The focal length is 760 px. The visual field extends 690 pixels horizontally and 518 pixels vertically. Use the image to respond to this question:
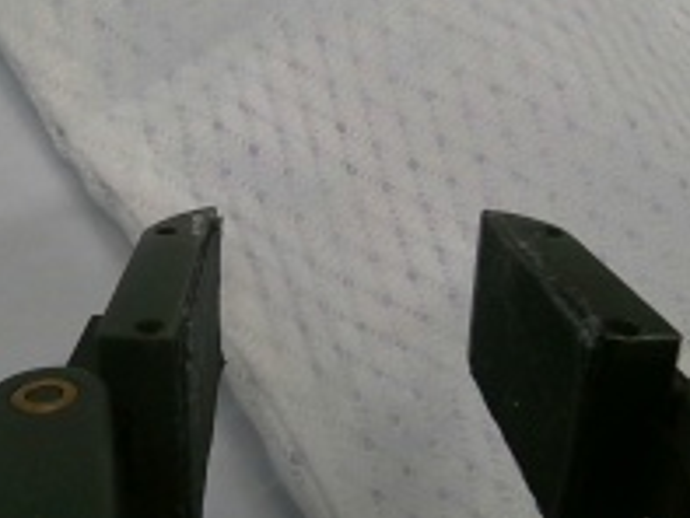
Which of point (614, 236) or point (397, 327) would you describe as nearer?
point (397, 327)

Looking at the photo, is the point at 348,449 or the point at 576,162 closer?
the point at 348,449

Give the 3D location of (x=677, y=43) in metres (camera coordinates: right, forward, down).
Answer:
(0.084, 0.201, -0.055)

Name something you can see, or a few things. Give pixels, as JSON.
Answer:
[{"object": "mesh", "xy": [513, 71]}]

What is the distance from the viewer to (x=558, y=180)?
0.169 m

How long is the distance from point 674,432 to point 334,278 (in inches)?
2.96

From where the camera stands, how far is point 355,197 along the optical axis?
14.6 centimetres

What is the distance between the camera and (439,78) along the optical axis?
163 mm

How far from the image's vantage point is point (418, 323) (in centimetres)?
14.2

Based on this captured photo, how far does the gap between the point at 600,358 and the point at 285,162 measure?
82 millimetres

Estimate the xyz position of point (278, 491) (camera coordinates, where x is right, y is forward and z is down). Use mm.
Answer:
(-11, 123, 38)

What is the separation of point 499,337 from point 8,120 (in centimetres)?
8.7

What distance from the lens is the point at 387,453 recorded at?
0.436ft

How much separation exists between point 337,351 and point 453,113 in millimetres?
59

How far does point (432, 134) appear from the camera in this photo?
0.519 ft

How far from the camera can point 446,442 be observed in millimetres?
134

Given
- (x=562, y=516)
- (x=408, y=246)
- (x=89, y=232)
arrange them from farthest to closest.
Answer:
(x=408, y=246)
(x=89, y=232)
(x=562, y=516)

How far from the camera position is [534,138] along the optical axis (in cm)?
16.9
